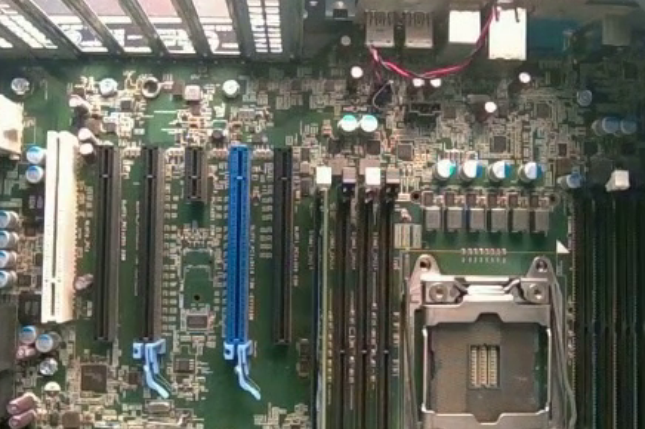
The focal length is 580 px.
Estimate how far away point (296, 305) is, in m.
0.274
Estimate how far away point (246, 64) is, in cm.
27.9
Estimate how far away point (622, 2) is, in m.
0.250
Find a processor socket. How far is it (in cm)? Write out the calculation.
Position in the image: (485, 349)
Edges: (404, 364), (565, 366)
Apparent size = sqrt((565 - 404)^2 + (366 - 364)^2) = 161 px
Actual size: about 7.8 cm
Depth = focal length * actual size / apparent size = 580 * 7.8 / 161 = 28.1 cm
